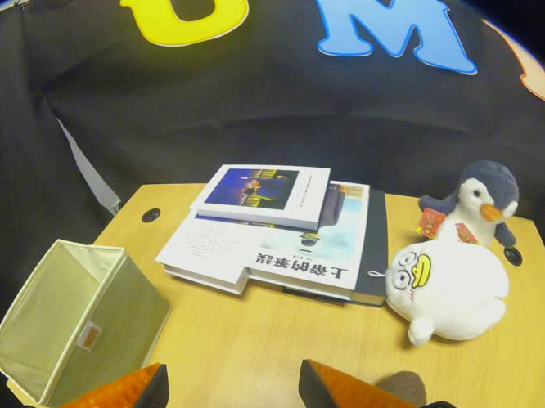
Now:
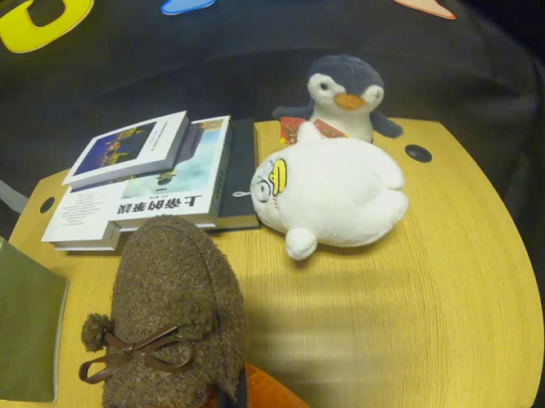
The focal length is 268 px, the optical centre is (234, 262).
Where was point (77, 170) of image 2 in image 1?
[208, 198]
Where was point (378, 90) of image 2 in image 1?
[515, 206]
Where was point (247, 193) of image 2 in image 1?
[382, 275]
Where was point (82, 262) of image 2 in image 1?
[189, 291]
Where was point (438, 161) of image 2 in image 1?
[526, 264]
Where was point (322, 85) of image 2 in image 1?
[476, 192]
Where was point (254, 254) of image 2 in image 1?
[371, 330]
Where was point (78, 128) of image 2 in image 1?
[202, 146]
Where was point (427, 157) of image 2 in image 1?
[519, 260]
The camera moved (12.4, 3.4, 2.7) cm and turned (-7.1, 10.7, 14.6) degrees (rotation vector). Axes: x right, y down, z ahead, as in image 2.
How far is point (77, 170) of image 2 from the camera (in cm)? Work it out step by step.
In image 1: (208, 198)
Lens distortion: too large to triangulate
Estimated depth: about 42.1 cm
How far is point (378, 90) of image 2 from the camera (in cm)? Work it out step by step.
In image 1: (515, 206)
Lens distortion: too large to triangulate
Estimated depth: about 21.4 cm
